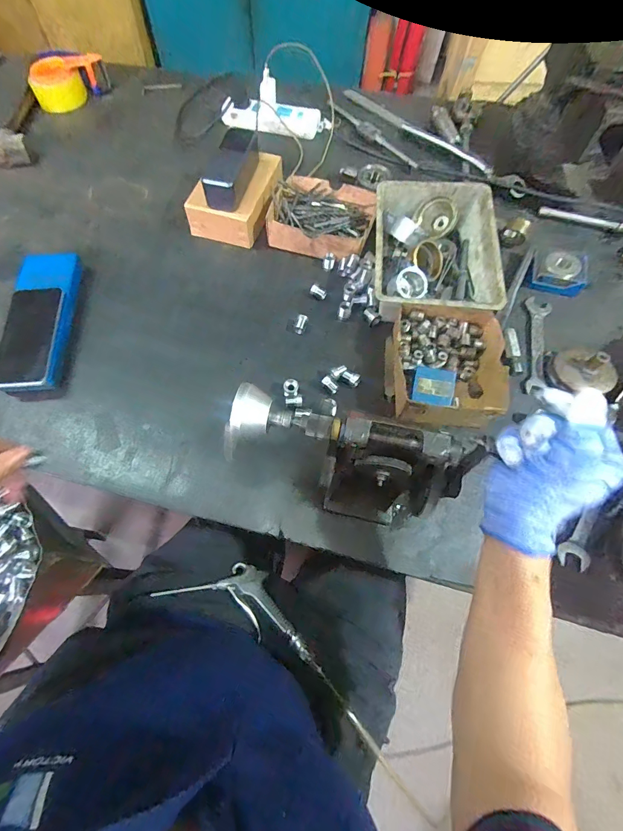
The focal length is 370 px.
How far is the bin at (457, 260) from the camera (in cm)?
56.8
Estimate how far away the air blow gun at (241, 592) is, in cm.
53.9
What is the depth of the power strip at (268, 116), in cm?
75.7
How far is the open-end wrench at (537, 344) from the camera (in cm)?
53.8
